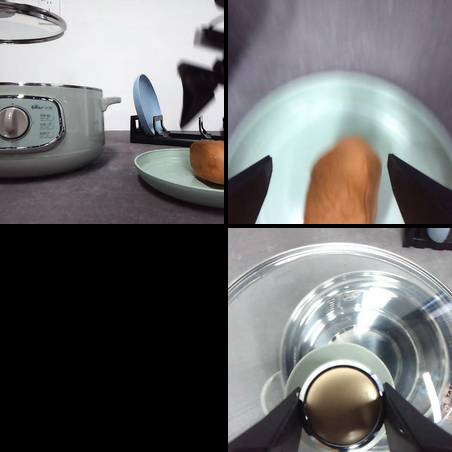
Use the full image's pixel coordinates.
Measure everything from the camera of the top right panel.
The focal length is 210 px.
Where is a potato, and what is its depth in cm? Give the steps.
Pixel: (345, 182)
Endpoints: (310, 177), (379, 185)
Size in pixels = sqrt((379 - 310)^2 + (185 - 177)^2) = 69 px
Physical size ≈ 4.6 cm
Distance = focal length * physical size / size in pixels = 210 * 4.6 / 69 = 14.0 cm
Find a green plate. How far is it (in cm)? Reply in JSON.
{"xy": [270, 136], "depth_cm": 19.9}
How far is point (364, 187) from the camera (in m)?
0.131
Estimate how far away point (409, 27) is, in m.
0.209
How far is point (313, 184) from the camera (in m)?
0.136
